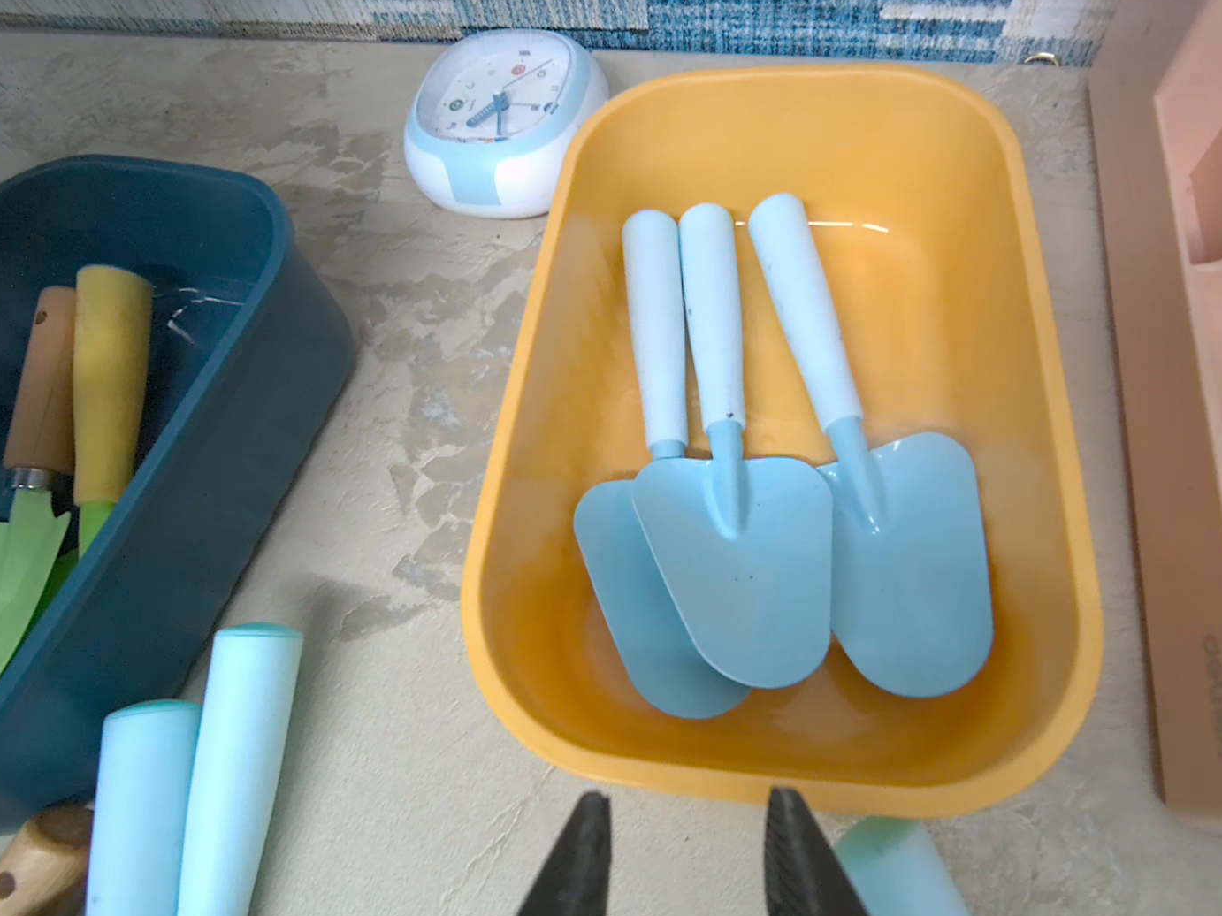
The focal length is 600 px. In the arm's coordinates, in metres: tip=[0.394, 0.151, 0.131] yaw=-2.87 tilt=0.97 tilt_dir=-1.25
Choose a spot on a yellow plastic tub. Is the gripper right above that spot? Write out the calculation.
Yellow plastic tub: pixel (886, 144)
Where the gripper would land: (708, 849)
Error right in the picture ≈ 0.078 m
Error up in the picture ≈ 0.243 m
Picture right, in the arm's axes = (cos(yaw), sin(yaw)) = (cos(-2.87), sin(-2.87)) = (-0.963, -0.268)
Picture up, in the arm's axes = (-sin(yaw), cos(yaw)) = (0.268, -0.963)
Move = error right × picture right + error up × picture up = 0.078 × (-0.963, -0.268) + 0.243 × (0.268, -0.963) = (-0.010, -0.255) m
Goal = tip + move = (0.394, 0.151) + (-0.010, -0.255) = (0.384, -0.104) m
Length of the move = √((-0.010)² + (-0.255)²) = 0.255 m
Lined up (within 0.02 m)? 0.255 ≥ 0.02, so no
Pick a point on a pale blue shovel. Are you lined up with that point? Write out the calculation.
Pale blue shovel: pixel (910, 579)
Where the gripper would land: (708, 849)
Error right in the picture ≈ 0.067 m
Error up in the picture ≈ 0.074 m
Picture right, in the arm's axes = (cos(yaw), sin(yaw)) = (cos(-2.87), sin(-2.87)) = (-0.963, -0.268)
Picture up, in the arm's axes = (-sin(yaw), cos(yaw)) = (0.268, -0.963)
Move = error right × picture right + error up × picture up = 0.067 × (-0.963, -0.268) + 0.074 × (0.268, -0.963) = (-0.045, -0.089) m
Goal = tip + move = (0.394, 0.151) + (-0.045, -0.089) = (0.349, 0.062) m
Length of the move = √((-0.045)² + (-0.089)²) = 0.100 m
Lined up (within 0.02 m)? 0.100 ≥ 0.02, so no
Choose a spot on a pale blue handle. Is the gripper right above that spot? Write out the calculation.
Pale blue handle: pixel (149, 734)
Where the gripper would land: (708, 849)
Error right in the picture ≈ -0.181 m
Error up in the picture ≈ 0.028 m
Picture right, in the arm's axes = (cos(yaw), sin(yaw)) = (cos(-2.87), sin(-2.87)) = (-0.963, -0.268)
Picture up, in the arm's axes = (-sin(yaw), cos(yaw)) = (0.268, -0.963)
Move = error right × picture right + error up × picture up = -0.181 × (-0.963, -0.268) + 0.028 × (0.268, -0.963) = (0.182, 0.022) m
Goal = tip + move = (0.394, 0.151) + (0.182, 0.022) = (0.576, 0.173) m
Length of the move = √(0.182² + 0.022²) = 0.183 m
Lined up (within 0.02 m)? 0.183 ≥ 0.02, so no
